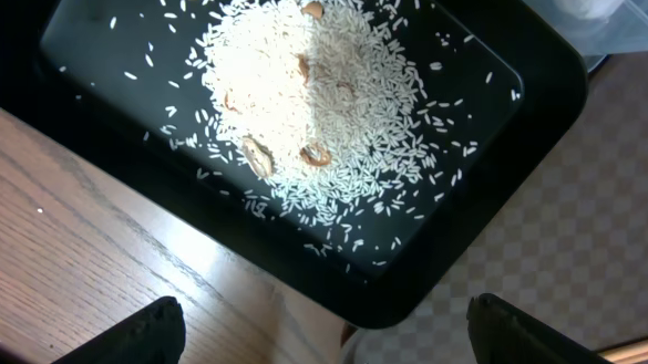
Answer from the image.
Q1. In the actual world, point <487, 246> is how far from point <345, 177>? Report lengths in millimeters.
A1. Roughly 109 mm.

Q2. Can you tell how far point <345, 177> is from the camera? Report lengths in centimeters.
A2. Roughly 22.6 cm.

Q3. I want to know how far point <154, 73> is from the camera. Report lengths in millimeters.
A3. Roughly 207 mm.

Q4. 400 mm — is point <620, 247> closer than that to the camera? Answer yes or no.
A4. Yes.

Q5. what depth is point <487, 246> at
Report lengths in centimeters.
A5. Roughly 24.2 cm.

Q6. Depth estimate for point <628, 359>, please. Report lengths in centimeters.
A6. Roughly 26.6 cm.

